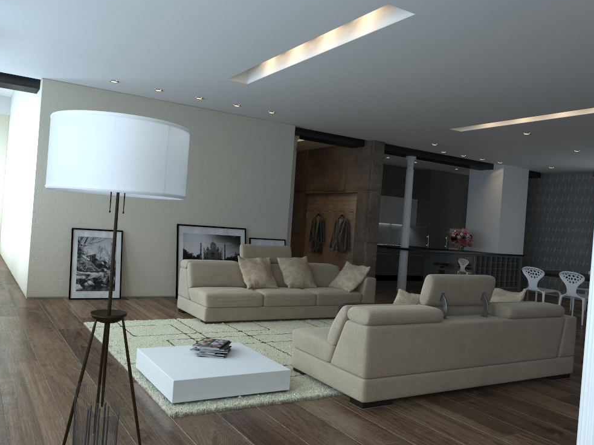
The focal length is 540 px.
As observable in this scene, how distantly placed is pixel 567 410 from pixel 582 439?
2407 mm

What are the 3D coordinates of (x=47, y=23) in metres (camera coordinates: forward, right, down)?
(5.11, -2.37, -1.89)

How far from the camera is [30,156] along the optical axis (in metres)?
8.08

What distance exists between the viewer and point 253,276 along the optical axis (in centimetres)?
700

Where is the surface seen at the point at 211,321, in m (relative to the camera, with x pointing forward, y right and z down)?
(6.33, -1.01, 1.17)

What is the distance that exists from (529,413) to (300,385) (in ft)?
5.62

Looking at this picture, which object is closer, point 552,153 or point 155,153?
point 155,153

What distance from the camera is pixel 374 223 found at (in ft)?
34.1

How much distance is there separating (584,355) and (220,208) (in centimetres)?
711

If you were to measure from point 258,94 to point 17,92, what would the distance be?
23.5ft

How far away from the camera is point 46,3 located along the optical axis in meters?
4.59

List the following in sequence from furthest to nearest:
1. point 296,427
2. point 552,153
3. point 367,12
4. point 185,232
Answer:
point 552,153, point 185,232, point 367,12, point 296,427

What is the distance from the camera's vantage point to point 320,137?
10013 mm

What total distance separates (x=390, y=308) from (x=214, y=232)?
5123mm

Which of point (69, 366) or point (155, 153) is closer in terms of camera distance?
point (155, 153)

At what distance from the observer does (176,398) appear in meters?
3.54

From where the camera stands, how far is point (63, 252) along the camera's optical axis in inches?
295

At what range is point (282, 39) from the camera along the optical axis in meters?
5.05

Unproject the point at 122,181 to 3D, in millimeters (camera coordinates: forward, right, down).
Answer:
(2510, -816, -192)

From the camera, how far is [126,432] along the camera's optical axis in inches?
122

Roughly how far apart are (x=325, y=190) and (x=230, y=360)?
778 centimetres

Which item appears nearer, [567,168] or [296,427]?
[296,427]

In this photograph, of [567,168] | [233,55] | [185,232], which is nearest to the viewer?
[233,55]
